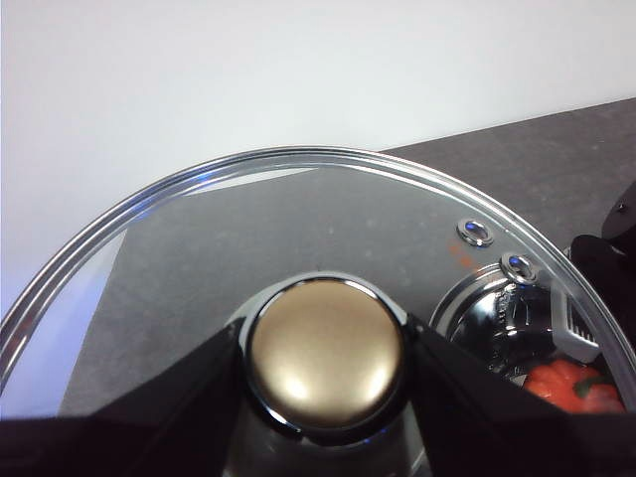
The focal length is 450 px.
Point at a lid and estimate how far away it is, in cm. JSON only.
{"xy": [157, 273], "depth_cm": 70.6}
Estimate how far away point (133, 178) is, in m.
0.83
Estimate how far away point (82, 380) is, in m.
0.58
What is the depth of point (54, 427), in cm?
5.6
